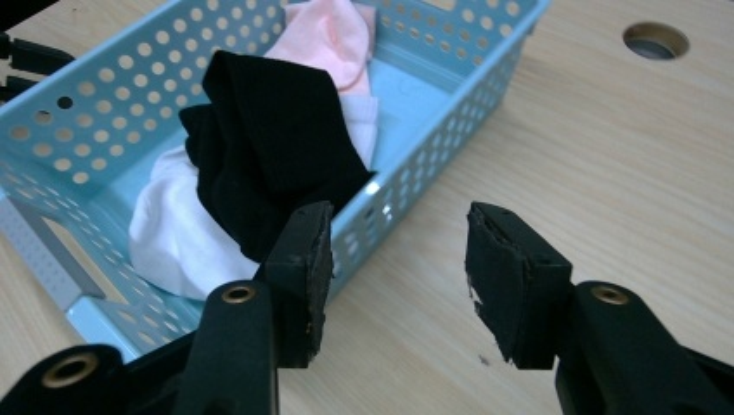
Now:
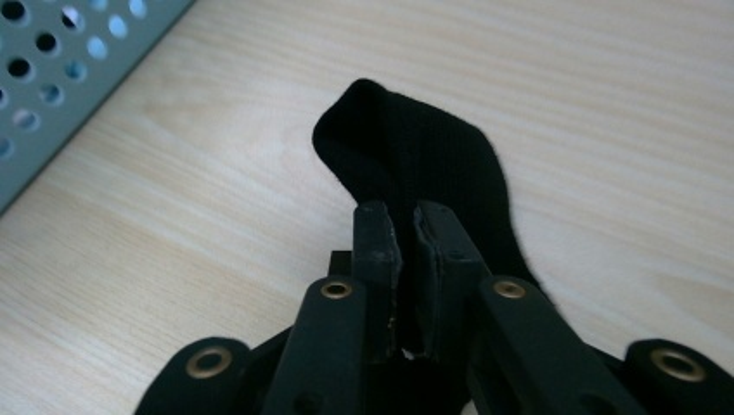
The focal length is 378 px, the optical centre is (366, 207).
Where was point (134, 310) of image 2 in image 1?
out of view
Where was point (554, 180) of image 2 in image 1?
out of view
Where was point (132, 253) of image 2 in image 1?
[414, 378]
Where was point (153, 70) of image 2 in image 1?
[423, 212]
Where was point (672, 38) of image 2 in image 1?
out of view
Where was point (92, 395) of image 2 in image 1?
out of view
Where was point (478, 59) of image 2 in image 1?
[714, 265]
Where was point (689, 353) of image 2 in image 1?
on the gripper
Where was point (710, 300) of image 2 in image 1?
out of view
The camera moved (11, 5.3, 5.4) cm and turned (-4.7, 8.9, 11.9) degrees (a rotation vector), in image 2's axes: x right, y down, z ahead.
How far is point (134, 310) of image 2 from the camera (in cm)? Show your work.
Match in image 1: out of view, so can't triangulate
Depth ~ 14.9 cm
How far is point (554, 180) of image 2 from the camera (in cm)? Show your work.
Match in image 1: out of view, so can't triangulate
Depth ~ 16.5 cm
